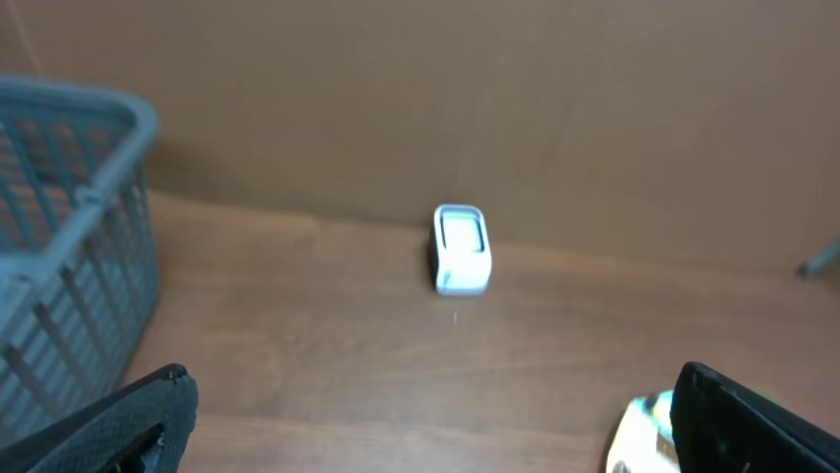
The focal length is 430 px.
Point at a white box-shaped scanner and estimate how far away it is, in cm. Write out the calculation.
Position in the image: (460, 245)
Edge pixels: (460, 205), (460, 294)
Size in pixels = 294 - 205 = 89 px
Physical size ≈ 14.4 cm
Distance from the camera = focal length × physical size / size in pixels = 430 × 14.4 / 89 = 69.6 cm
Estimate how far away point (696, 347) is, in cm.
70.7
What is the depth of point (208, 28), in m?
0.563
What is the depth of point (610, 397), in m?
0.612
